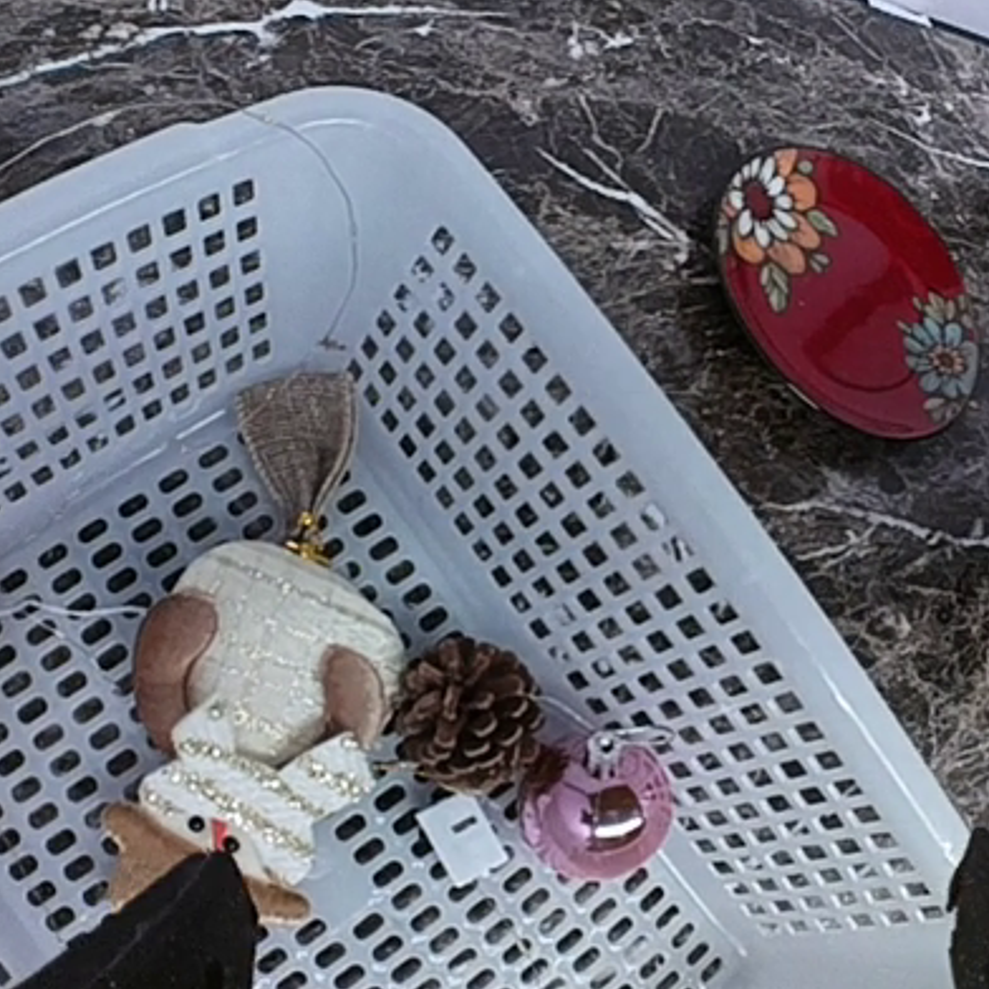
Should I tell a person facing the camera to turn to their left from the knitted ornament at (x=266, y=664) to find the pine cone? Yes
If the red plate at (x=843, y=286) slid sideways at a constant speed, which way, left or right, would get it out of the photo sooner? Right
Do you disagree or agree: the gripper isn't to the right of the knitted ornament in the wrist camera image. Disagree
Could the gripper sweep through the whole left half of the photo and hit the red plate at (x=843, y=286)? No
